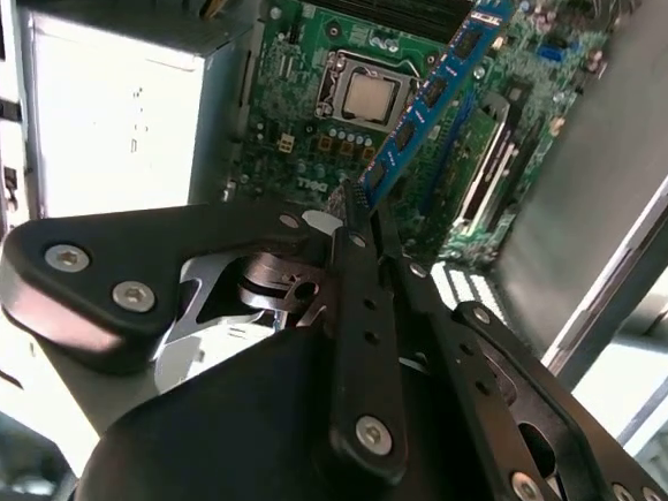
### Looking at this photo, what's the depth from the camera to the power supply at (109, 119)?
It's about 21.8 cm away.

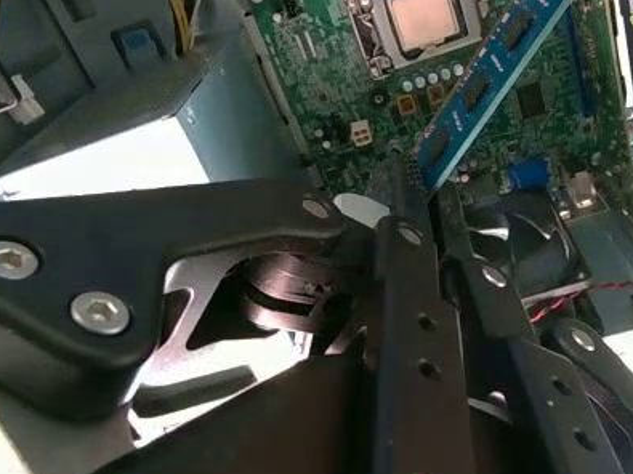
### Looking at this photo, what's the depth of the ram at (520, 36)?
It's about 15.5 cm away.

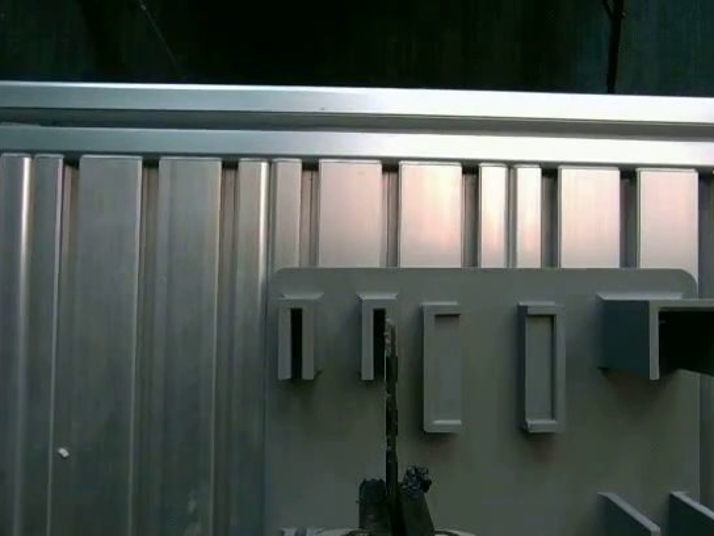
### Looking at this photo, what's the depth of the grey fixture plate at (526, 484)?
It's about 24.5 cm away.

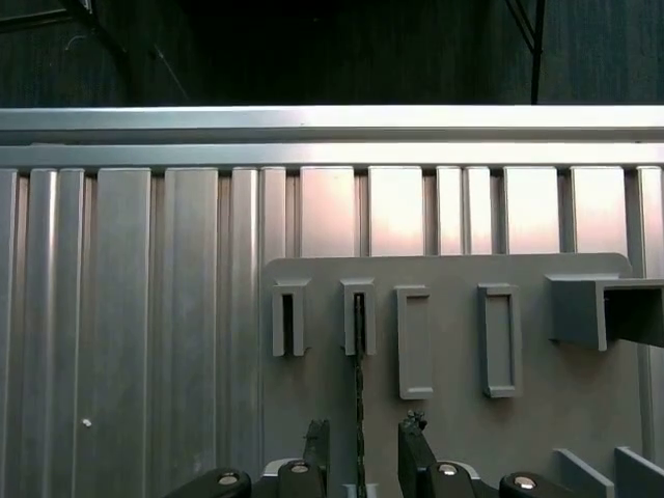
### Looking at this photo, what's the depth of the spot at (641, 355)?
It's about 23.4 cm away.

